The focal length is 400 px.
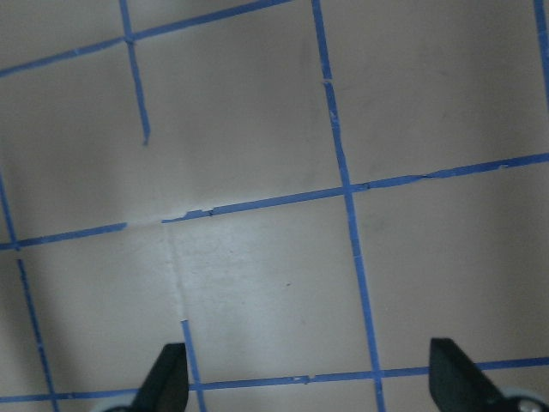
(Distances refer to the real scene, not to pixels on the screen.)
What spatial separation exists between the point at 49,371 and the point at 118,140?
35.3 centimetres

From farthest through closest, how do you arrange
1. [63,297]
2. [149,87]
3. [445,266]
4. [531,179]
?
[63,297] > [149,87] > [445,266] > [531,179]

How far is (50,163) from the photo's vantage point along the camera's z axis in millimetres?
543

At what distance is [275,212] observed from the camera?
1.741 feet

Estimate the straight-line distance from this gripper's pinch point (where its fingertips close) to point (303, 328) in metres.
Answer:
0.395

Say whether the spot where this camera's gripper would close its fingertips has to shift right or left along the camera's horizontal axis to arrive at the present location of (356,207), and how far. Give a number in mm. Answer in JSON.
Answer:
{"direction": "right", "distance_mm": 91}

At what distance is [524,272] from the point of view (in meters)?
0.449

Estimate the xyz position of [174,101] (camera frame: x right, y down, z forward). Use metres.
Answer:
(-0.134, -0.138, 0.527)

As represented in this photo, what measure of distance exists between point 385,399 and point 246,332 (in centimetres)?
20.7

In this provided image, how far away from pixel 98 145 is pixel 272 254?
0.277 meters

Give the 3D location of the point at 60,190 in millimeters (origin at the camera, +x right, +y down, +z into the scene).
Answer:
(-296, -21, 547)

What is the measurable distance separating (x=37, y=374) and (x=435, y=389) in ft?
2.070

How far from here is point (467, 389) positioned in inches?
4.57

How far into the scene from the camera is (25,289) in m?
0.568

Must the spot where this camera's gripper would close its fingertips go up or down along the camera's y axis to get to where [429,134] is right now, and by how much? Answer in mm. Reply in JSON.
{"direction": "up", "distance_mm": 141}

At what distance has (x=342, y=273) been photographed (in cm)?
52.3

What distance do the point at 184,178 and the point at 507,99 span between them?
1.304 feet

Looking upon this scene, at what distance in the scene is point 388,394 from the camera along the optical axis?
0.533m

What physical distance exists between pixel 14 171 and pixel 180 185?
232 mm

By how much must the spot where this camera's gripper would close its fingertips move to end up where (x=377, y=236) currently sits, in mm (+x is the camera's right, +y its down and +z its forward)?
(117, -19, 346)

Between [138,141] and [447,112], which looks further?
[138,141]

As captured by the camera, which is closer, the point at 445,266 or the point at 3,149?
the point at 445,266

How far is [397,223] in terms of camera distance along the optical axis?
1.616ft

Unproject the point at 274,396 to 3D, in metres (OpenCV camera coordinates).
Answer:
(-0.002, 0.270, 0.564)

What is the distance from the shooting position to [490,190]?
44.9 centimetres

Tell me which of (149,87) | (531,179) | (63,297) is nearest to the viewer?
(531,179)
